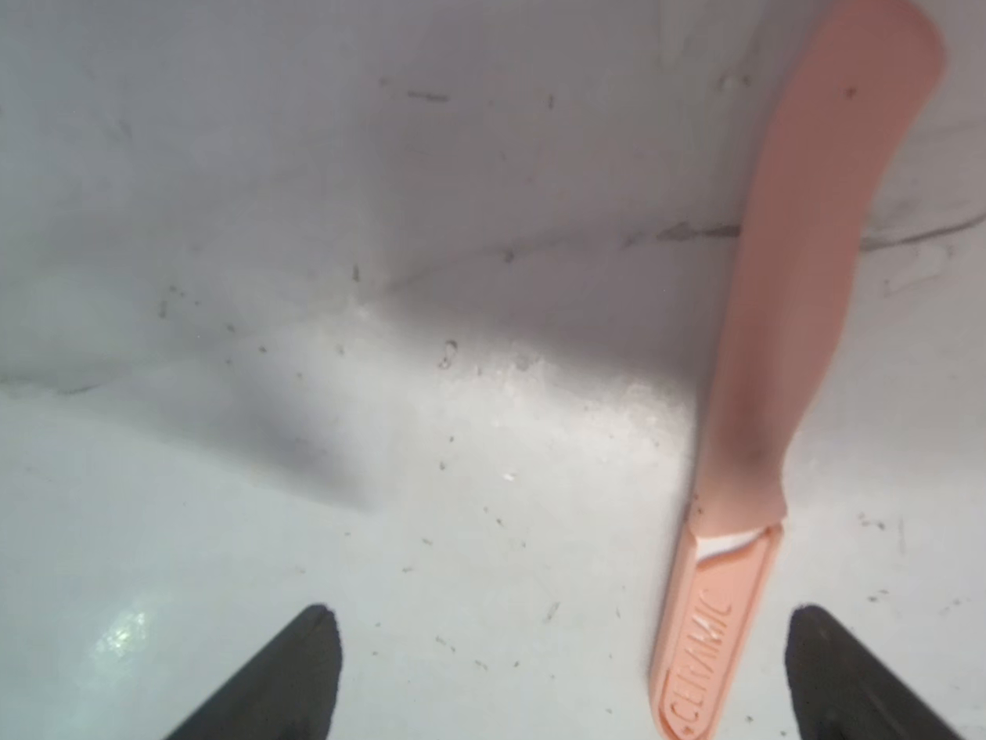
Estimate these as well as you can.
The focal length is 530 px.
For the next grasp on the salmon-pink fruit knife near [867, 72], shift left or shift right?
Right

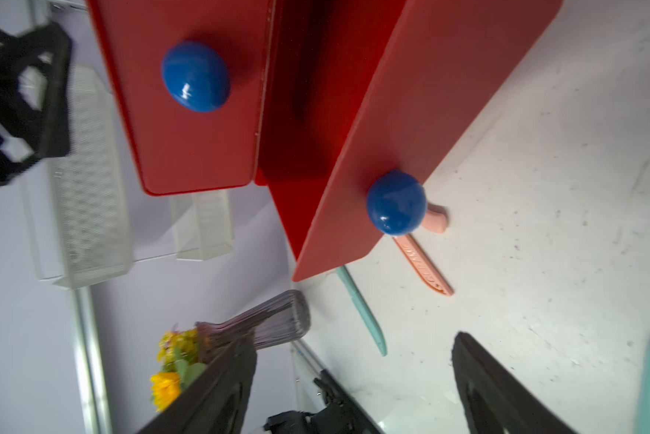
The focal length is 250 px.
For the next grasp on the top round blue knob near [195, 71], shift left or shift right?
Left

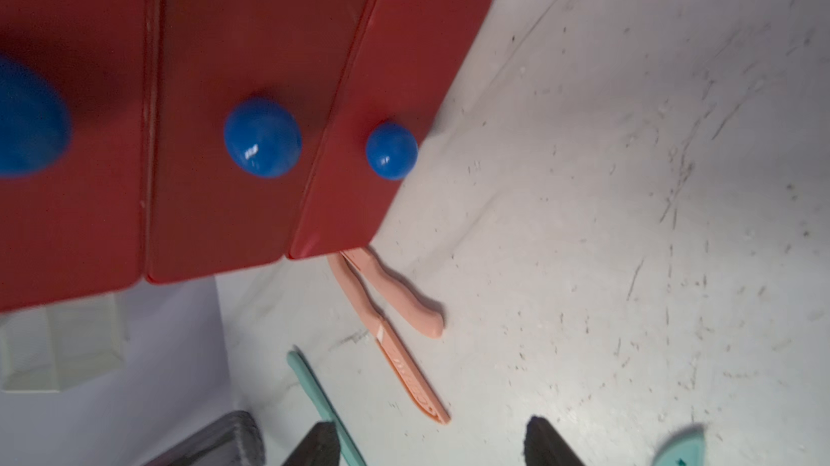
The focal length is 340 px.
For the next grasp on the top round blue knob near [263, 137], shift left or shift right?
Left

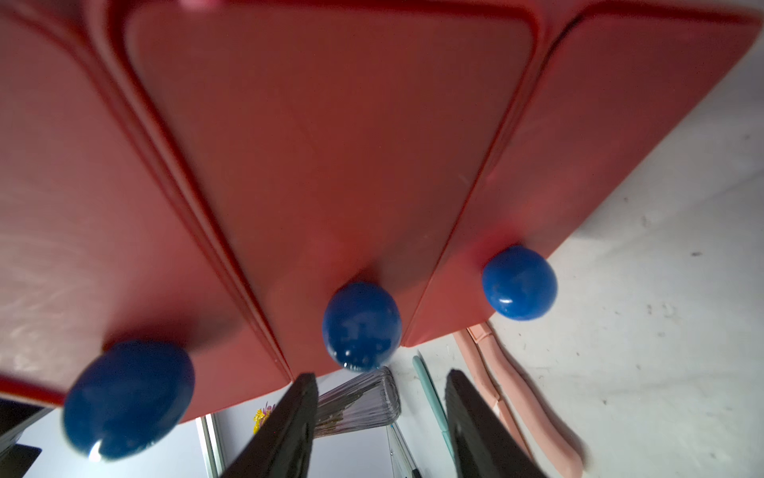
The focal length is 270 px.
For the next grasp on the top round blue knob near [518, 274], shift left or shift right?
Right

